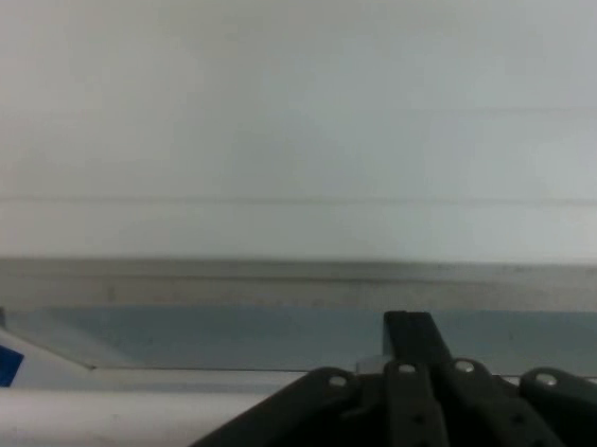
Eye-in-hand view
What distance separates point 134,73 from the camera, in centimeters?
23.7 cm.
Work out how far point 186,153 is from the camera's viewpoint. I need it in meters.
0.227 m.
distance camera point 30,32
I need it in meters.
0.243 m.
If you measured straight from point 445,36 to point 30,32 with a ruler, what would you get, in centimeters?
15.5 cm.
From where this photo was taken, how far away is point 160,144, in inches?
9.0 in.
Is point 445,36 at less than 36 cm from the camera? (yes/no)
Yes.
